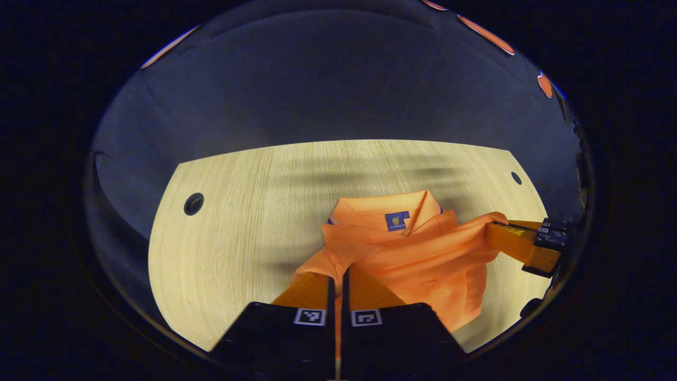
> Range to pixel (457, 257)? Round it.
I'd say 20 centimetres.
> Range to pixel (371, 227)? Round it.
I'd say 24 centimetres.
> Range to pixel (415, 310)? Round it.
I'd say 6 centimetres.
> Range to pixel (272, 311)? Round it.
I'd say 6 centimetres.
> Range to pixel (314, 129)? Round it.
I'd say 32 centimetres.
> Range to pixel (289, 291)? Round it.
I'd say 9 centimetres.
